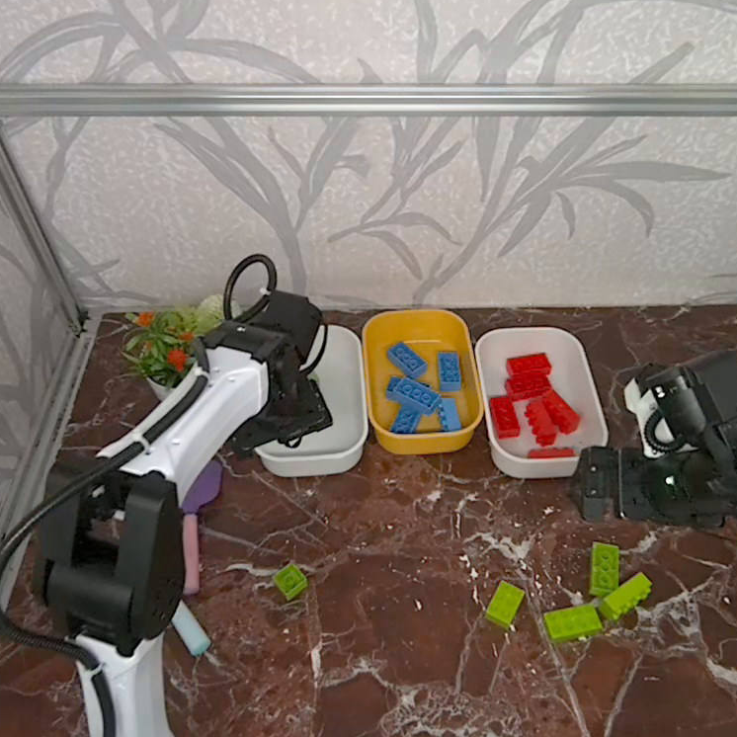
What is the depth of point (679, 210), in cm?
113.3
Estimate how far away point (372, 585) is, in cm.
92.8
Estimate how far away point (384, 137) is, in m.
1.031
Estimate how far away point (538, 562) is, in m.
0.947
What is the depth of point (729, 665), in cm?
86.0
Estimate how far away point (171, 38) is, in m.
0.913
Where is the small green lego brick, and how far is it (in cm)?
(507, 601), 90.1 cm
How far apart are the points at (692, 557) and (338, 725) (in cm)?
49.5
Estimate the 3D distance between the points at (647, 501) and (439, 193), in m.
0.619
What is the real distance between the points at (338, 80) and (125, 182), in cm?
35.7
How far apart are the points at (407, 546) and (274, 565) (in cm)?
17.5
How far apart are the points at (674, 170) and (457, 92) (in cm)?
35.2
